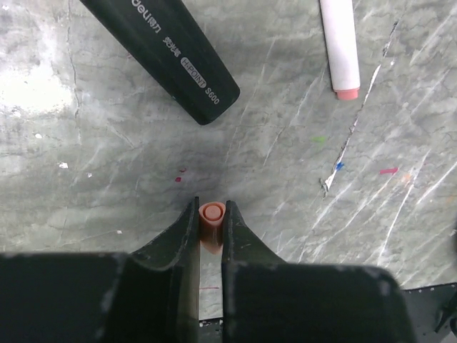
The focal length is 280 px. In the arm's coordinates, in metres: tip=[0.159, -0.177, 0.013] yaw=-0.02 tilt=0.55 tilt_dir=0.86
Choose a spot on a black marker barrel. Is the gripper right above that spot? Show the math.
Black marker barrel: at (161, 50)
Spot straight below the gripper: (212, 199)
Offset right in the image: about -0.023 m
Offset up in the image: about 0.078 m
Image right, in the arm's axes = (cos(yaw), sin(yaw)) = (cos(-0.02), sin(-0.02)) = (1.000, -0.020)
Image up, in the arm's axes = (-sin(yaw), cos(yaw)) = (0.020, 1.000)
Move = offset right * image right + offset up * image up = -0.023 * (1.000, -0.020) + 0.078 * (0.020, 1.000) = (-0.021, 0.078) m
New position = tip + move = (0.159, -0.177) + (-0.021, 0.078) = (0.138, -0.099) m
Length of the move = sqrt((-0.021)^2 + 0.078^2) = 0.081 m
Lined up (within 0.02 m)? 0.081 >= 0.02, so no
